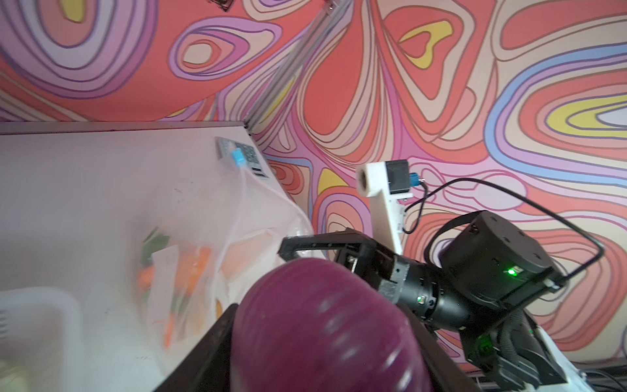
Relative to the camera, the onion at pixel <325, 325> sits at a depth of sixty-one millimetres.
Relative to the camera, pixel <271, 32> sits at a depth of five hundred fifty millimetres.
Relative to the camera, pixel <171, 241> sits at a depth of four hundred twenty-six millimetres.
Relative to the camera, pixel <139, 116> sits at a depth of five hundred nine millimetres.
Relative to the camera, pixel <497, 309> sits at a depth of two hundred millimetres.
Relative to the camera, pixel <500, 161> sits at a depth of four hundred eighty-seven millimetres.
